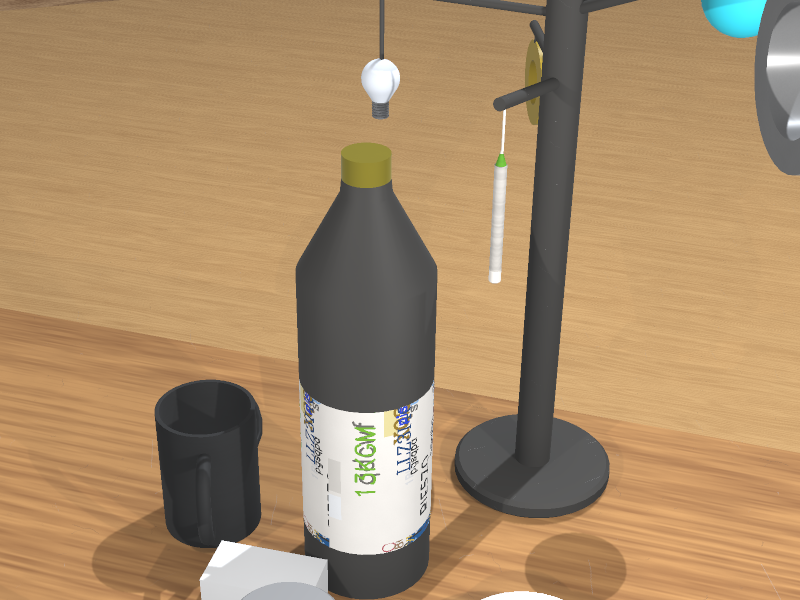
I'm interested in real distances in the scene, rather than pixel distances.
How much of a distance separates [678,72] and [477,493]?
2.827 meters

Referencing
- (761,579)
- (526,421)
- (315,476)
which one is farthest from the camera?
(526,421)

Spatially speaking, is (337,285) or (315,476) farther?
(315,476)

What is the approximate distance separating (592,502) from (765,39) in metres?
0.378

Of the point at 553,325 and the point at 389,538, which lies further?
the point at 553,325

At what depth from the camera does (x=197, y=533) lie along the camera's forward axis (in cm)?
92.0

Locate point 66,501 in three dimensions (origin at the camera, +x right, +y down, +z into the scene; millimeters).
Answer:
(-249, 151, 969)

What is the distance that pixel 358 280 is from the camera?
2.510ft

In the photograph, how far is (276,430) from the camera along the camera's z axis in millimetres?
1049

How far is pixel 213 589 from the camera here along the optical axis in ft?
2.815

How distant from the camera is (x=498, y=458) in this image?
39.27 inches

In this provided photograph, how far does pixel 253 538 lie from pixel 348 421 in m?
0.175

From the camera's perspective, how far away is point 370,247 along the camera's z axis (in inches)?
30.08

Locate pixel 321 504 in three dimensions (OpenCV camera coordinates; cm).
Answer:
(-5.2, 13.5, 85.5)

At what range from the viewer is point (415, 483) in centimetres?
85.0

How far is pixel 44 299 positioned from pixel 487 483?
169.3 cm

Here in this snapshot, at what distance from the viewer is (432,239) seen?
2715 mm

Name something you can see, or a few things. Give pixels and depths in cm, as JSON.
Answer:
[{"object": "bottle", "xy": [367, 384], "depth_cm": 79.4}, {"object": "mug", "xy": [209, 462], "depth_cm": 87.6}]
